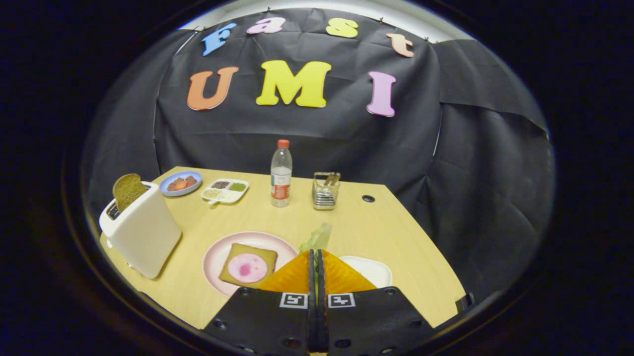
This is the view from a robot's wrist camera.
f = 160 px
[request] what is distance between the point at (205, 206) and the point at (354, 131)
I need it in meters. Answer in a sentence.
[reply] Measured point to point, the point at (205, 206) and the point at (354, 131) are 0.773 m apart.
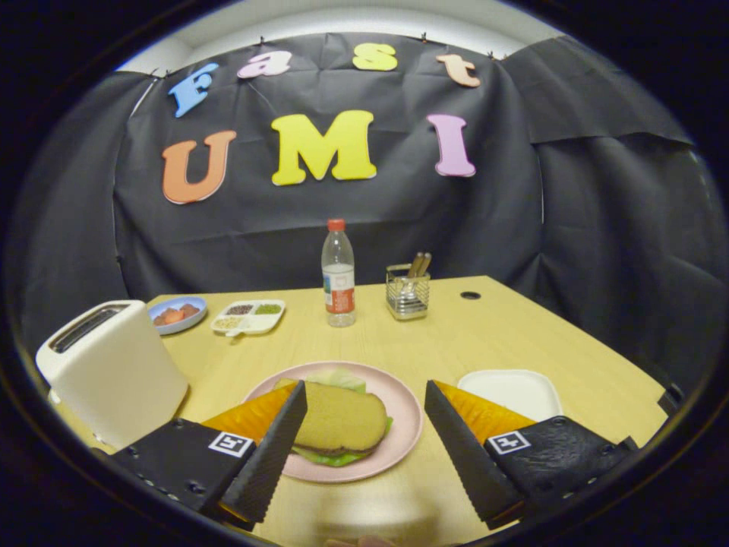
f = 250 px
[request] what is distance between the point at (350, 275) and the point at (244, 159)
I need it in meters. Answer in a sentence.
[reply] Measured point to point, the point at (350, 275) and the point at (244, 159) are 0.651 m apart.
